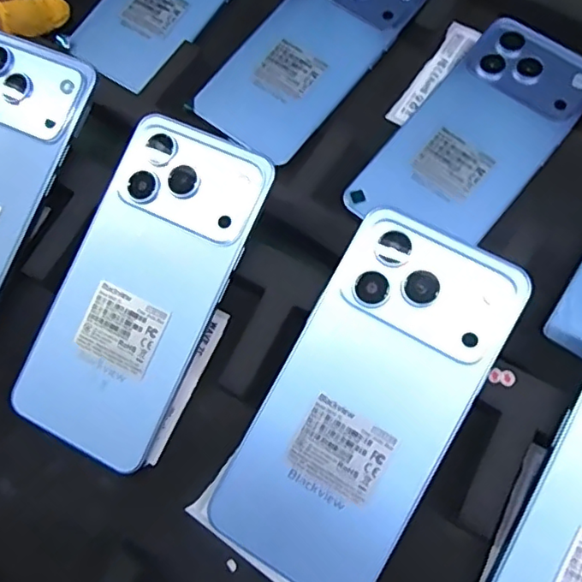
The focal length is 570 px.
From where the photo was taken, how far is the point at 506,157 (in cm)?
33.7

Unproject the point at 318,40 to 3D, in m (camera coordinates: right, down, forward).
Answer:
(0.017, -0.163, 0.364)

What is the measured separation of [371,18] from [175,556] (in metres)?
0.334

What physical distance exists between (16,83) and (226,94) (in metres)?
0.126

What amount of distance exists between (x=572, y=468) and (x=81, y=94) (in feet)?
0.931

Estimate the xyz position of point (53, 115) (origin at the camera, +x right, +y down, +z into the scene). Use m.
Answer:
(-0.125, -0.093, 0.283)

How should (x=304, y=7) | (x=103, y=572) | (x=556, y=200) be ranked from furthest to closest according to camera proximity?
(x=304, y=7), (x=556, y=200), (x=103, y=572)

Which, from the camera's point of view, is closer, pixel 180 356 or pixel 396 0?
pixel 180 356

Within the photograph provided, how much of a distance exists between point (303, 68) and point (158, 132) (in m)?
0.127

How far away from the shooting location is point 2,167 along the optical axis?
282mm

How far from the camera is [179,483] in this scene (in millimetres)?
270

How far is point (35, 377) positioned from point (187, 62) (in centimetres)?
21.3

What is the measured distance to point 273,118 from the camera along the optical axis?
348 millimetres

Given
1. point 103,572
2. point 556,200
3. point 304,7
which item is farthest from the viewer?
point 304,7

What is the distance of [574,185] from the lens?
0.337 meters

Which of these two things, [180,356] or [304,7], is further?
[304,7]

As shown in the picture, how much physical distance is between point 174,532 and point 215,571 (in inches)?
0.97

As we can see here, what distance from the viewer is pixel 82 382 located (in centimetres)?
27.0

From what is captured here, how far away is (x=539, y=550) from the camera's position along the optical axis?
24.1 centimetres

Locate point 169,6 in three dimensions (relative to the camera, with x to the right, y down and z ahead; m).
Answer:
(-0.084, -0.195, 0.372)

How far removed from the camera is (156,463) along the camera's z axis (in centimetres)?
27.2

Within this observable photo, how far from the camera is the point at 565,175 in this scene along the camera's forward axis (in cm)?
33.7
